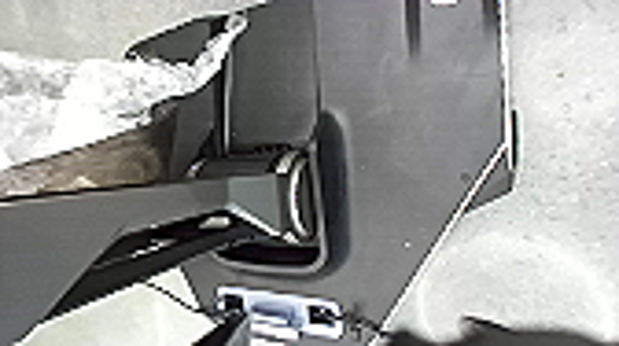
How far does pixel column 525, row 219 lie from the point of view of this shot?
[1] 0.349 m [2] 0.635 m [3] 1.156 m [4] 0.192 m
2
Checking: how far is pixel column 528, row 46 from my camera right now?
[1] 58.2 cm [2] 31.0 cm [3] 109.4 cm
1
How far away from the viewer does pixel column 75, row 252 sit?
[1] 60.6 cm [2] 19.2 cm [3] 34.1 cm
2
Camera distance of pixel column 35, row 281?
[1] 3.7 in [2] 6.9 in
2
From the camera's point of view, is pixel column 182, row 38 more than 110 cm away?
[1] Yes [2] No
2
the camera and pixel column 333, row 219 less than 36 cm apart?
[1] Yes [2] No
2
